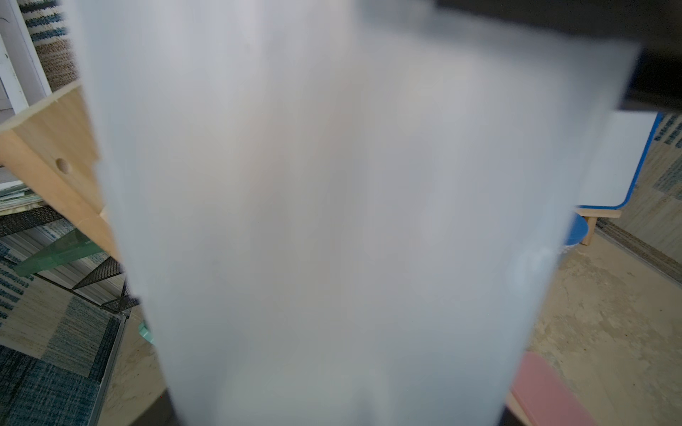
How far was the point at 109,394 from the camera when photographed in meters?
0.479

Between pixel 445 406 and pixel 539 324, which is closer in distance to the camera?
pixel 445 406

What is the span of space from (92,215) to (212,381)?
123 millimetres

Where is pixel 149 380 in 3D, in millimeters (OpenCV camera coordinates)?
(-366, 331, 485)

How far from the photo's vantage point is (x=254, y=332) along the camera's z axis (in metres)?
0.108

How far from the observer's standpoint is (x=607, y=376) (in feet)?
1.249

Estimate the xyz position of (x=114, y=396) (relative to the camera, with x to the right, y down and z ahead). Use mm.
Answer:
(-428, 355, 474)

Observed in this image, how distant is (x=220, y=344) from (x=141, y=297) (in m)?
0.056

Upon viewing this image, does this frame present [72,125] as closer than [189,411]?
No

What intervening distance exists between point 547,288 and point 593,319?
0.335ft

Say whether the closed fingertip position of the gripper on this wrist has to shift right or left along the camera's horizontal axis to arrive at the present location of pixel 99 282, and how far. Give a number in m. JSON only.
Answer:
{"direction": "left", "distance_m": 0.528}

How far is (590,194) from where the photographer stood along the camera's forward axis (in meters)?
0.486

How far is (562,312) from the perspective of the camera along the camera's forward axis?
1.484 feet

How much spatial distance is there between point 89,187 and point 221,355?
0.395ft

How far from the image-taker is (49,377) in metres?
0.450

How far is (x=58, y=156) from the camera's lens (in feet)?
0.415

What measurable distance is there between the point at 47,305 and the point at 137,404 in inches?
10.25

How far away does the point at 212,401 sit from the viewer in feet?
0.210

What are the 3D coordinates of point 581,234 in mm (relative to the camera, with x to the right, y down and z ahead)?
(356, 36, 336)

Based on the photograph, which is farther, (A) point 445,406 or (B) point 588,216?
(B) point 588,216

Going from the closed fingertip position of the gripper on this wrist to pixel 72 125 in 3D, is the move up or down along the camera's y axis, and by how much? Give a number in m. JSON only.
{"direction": "up", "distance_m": 0.096}

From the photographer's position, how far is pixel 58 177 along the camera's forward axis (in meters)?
0.123

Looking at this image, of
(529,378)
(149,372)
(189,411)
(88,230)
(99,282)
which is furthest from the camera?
(99,282)

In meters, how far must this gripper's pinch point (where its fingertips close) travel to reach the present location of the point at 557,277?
0.631

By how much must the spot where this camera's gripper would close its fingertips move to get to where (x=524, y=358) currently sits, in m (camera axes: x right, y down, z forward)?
(0.337, 0.194, 0.315)

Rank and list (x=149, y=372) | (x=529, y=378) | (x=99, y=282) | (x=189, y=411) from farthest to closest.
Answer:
1. (x=99, y=282)
2. (x=149, y=372)
3. (x=529, y=378)
4. (x=189, y=411)

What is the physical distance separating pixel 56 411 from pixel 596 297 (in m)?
1.052
